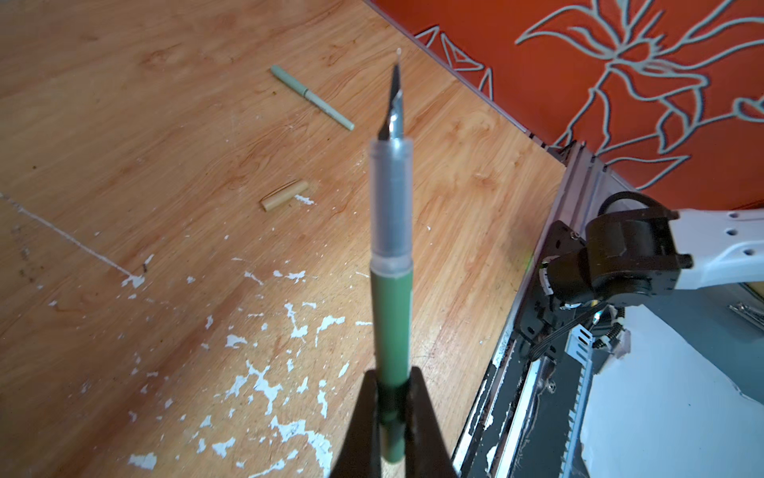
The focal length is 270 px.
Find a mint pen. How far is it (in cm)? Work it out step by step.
Pixel: (312, 97)
Edge pixels: (271, 67), (353, 128)
Span in the image = sqrt((353 - 271)^2 + (128 - 67)^2) = 102 px
Real span: about 14.5 cm
Distance from the camera = focal length * real span / span in the image = 270 * 14.5 / 102 = 38.4 cm
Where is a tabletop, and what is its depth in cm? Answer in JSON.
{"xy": [124, 124], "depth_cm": 30.3}
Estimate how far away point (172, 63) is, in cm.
35.0
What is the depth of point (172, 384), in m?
0.23
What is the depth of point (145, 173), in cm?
29.1
